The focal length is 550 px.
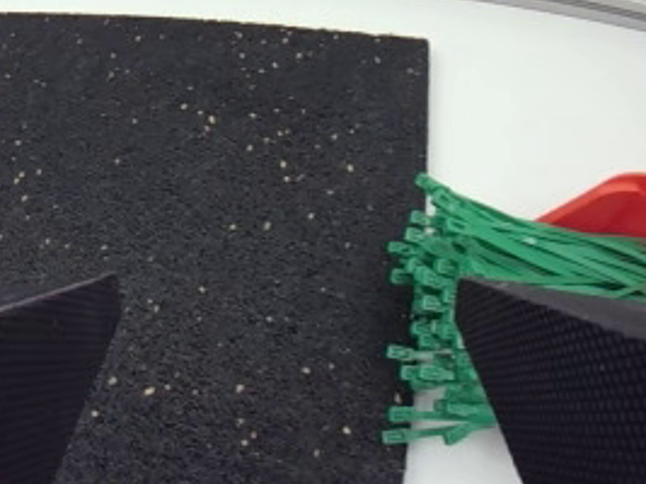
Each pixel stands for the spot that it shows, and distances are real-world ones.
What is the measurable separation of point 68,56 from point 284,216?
0.263 m

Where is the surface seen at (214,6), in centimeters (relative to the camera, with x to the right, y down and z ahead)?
(-10.7, -23.0, 49.7)

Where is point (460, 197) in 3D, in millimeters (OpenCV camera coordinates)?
(81, -25, 315)

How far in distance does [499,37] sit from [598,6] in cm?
13.5

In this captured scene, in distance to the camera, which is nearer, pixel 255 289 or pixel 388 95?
pixel 255 289

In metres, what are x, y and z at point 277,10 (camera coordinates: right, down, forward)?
(-0.043, -0.221, 0.495)

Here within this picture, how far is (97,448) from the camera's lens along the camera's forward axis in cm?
32.1

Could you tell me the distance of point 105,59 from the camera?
451 mm

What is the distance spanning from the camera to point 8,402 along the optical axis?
67 mm

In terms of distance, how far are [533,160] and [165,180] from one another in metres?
0.294

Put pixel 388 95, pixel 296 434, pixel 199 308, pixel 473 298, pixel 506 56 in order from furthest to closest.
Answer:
pixel 506 56
pixel 388 95
pixel 199 308
pixel 296 434
pixel 473 298

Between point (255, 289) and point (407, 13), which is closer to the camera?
point (255, 289)

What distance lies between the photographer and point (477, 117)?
446mm

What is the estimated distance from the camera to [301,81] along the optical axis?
1.454 ft

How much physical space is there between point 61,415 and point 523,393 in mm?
77

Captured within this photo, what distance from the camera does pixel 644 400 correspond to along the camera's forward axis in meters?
0.055

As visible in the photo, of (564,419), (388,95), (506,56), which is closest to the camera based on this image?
(564,419)

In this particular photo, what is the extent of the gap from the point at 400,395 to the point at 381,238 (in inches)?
4.38

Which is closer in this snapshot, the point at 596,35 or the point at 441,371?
the point at 441,371

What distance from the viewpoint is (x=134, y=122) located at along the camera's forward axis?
0.424m

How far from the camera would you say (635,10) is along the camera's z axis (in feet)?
1.593

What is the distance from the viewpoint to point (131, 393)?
338 millimetres

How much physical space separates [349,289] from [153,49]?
10.94 inches
